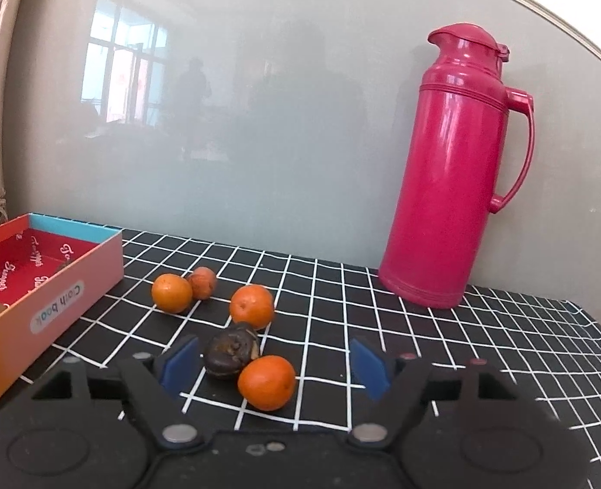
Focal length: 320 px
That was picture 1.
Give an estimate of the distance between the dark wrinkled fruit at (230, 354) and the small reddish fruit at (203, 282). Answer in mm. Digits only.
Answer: 113
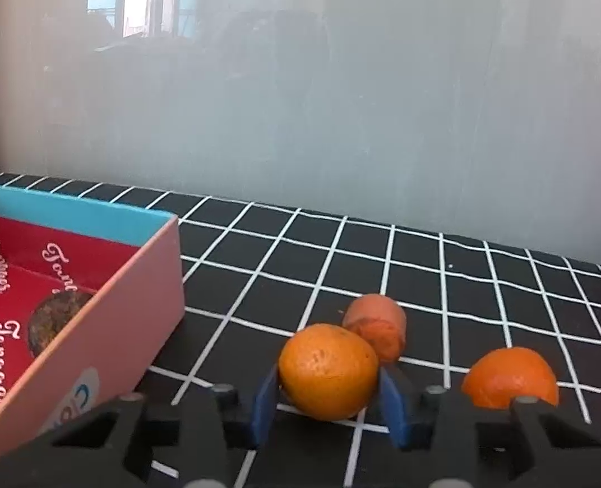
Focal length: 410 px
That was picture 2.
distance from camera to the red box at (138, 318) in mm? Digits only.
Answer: 165
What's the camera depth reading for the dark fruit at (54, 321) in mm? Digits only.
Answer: 161
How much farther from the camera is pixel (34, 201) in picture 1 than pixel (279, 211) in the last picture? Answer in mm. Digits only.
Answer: 170
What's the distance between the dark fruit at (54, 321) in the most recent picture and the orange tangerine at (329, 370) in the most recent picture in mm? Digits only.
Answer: 124
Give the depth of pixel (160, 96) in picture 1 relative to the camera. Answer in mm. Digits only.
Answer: 447
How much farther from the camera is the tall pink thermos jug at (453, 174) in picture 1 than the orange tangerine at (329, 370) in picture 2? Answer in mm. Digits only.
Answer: 231
